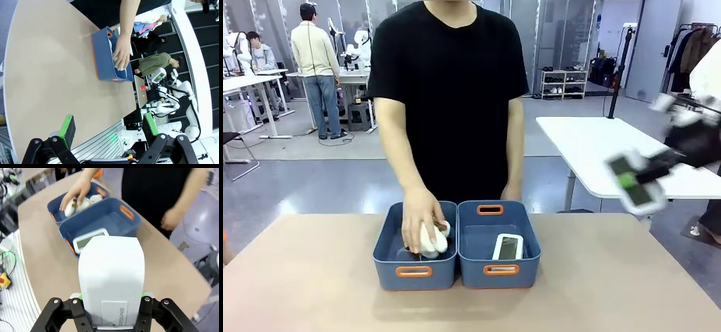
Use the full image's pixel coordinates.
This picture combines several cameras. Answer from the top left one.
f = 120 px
the baskets located at [102, 59] depth estimate: 586 millimeters
the spot at [79, 118] depth estimate: 454 millimeters
the spot at [94, 121] depth estimate: 548 millimeters
the spot at [118, 74] depth estimate: 742 millimeters
the spot at [9, 49] depth estimate: 228 millimeters
the spot at [117, 123] depth estimate: 1111 millimeters
the spot at [15, 33] camera distance: 245 millimeters
depth to the spot at [117, 115]: 783 millimeters
